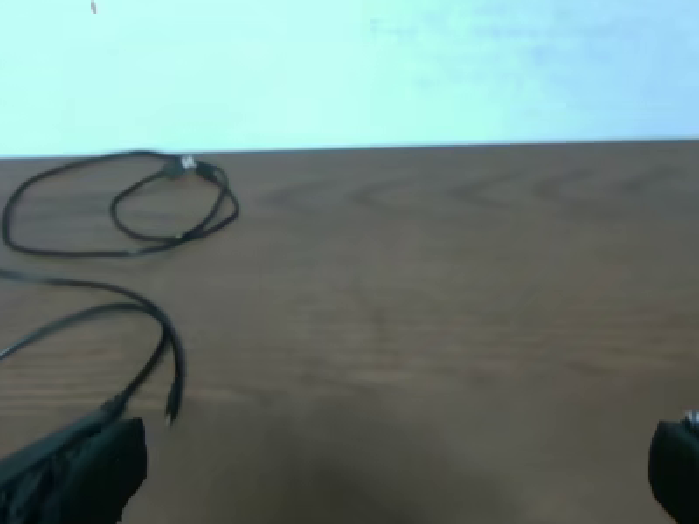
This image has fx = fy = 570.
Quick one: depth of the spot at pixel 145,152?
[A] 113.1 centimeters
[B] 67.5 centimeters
[B] 67.5 centimeters
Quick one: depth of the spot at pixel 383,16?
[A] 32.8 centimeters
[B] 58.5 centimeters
[B] 58.5 centimeters
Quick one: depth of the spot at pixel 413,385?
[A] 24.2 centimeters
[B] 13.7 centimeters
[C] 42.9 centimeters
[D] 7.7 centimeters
[C] 42.9 centimeters
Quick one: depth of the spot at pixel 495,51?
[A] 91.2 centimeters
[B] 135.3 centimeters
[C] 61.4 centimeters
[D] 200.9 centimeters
[C] 61.4 centimeters
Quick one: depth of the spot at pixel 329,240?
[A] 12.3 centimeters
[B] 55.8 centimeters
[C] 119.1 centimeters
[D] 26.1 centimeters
[B] 55.8 centimeters
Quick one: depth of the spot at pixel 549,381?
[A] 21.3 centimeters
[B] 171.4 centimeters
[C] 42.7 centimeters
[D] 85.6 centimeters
[C] 42.7 centimeters
